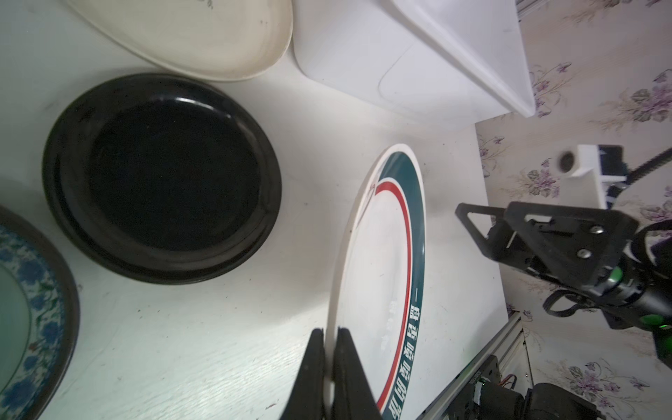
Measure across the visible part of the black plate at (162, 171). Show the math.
Actual size ≈ 14.3 cm
Edges: (131, 277), (192, 80)
Size in pixels = √((192 − 131)² + (277 − 80)²) = 206 px
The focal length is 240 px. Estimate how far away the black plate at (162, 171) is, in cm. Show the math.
Depth = focal length × actual size ÷ size in pixels = 240 × 14.3 ÷ 206 = 16.7 cm
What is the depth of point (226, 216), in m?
0.205
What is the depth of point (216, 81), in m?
0.214
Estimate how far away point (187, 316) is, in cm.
18.3
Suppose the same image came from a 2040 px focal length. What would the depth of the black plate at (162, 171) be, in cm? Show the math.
Depth = focal length × actual size ÷ size in pixels = 2040 × 14.3 ÷ 206 = 141.6 cm
